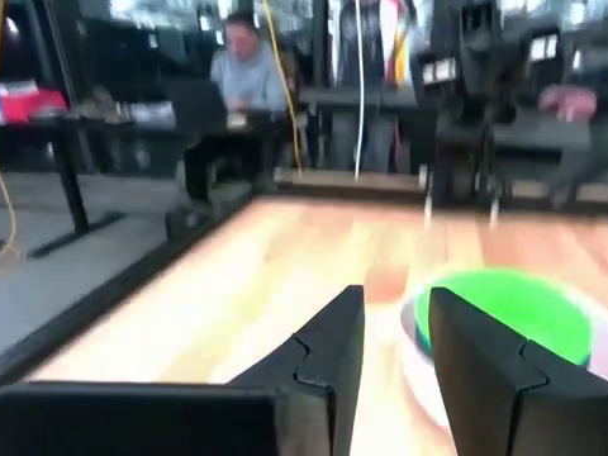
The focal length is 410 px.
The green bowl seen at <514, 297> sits 0.21 m from the gripper's fingertips.
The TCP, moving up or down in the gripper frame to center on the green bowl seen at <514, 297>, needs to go 0.09 m down.
